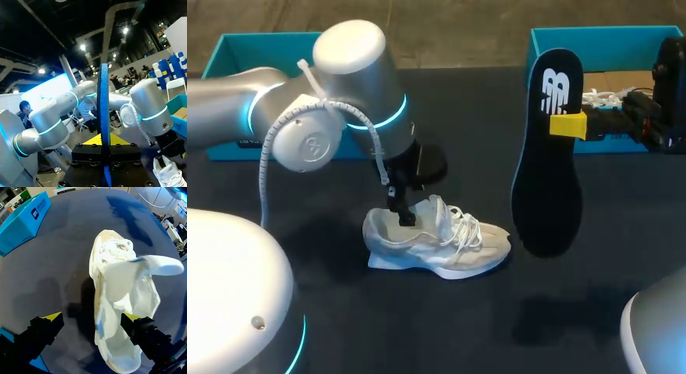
What's the depth of the spot at (x=186, y=30) in this frame, in metres? No need to be exact. Use a full sentence. The distance from the camera to the spot at (x=186, y=30) comes out to 2.9 m.
What depth does the camera see the spot at (x=80, y=43) at, in metres? No need to be exact. Use a full sentence. The spot at (x=80, y=43) sits 5.4 m from the camera.
Please tell me the depth of the spot at (x=63, y=50) as seen from the camera. Answer in metres. No need to be exact. Use a full sentence. In this image, the depth of the spot at (x=63, y=50) is roughly 5.4 m.
Estimate the true distance between the spot at (x=186, y=30) and the spot at (x=182, y=68). Answer in metres. No need to be exact. Use a full sentence. The spot at (x=182, y=68) lies at a distance from the spot at (x=186, y=30) of about 2.6 m.
